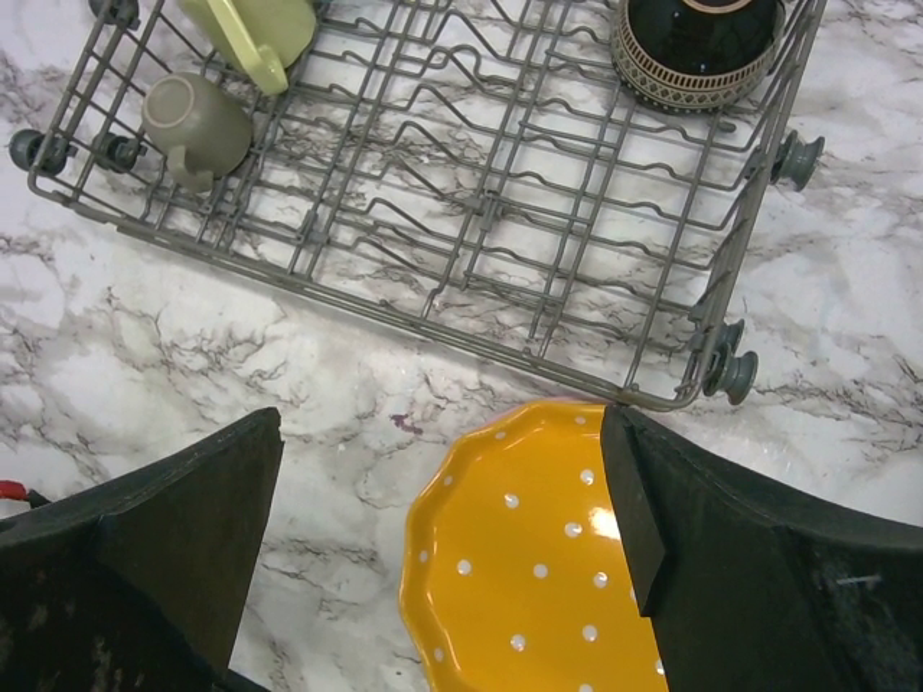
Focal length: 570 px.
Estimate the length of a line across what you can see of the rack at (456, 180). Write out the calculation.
True span ≈ 42.4 cm
Edge pixels: (65, 205), (759, 205)
Apparent span = 759 - 65 = 694 px
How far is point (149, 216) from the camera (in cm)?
45.9
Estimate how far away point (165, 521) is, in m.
0.093
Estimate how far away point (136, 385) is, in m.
0.441
